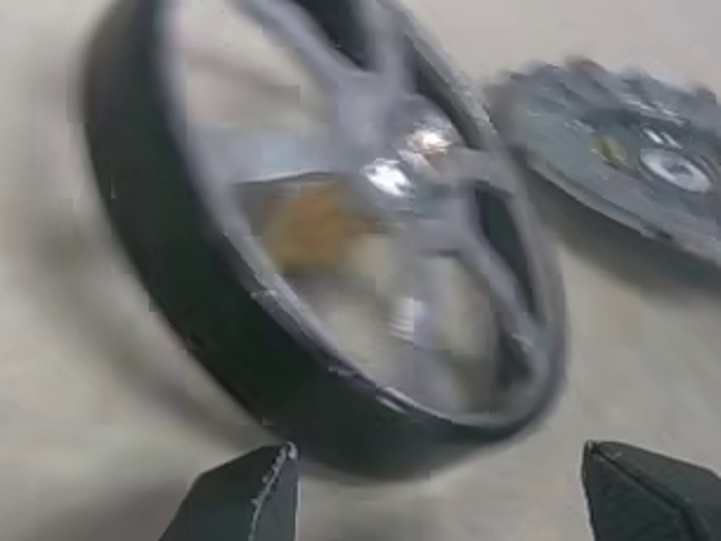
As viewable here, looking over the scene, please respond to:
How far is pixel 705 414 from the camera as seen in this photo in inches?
7.22

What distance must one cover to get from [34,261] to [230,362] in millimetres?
40

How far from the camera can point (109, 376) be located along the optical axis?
0.120 meters

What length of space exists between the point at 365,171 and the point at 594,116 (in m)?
0.128

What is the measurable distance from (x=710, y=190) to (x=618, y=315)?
1.88 inches

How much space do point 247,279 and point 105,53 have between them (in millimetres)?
36

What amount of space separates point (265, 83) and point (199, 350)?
9.6 cm

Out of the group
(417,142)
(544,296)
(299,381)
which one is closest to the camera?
(299,381)

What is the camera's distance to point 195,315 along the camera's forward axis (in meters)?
0.105

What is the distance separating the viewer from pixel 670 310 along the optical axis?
206 mm

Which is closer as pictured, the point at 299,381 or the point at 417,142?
the point at 299,381

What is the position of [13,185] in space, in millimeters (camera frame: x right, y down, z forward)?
(-51, -12, 137)

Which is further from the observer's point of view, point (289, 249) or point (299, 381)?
point (289, 249)

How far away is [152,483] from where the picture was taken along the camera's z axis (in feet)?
0.365

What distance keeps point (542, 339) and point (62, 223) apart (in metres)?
0.074

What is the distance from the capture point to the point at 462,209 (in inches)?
5.42

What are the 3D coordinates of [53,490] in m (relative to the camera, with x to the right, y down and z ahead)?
(-0.035, 0.025, 0.104)

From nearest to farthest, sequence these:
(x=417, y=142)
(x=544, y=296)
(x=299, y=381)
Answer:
1. (x=299, y=381)
2. (x=417, y=142)
3. (x=544, y=296)

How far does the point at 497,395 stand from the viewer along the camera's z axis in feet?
0.463

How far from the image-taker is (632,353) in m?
0.186

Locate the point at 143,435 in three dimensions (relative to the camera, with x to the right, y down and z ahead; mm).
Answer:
(-27, 21, 116)

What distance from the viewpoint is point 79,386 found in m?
0.117
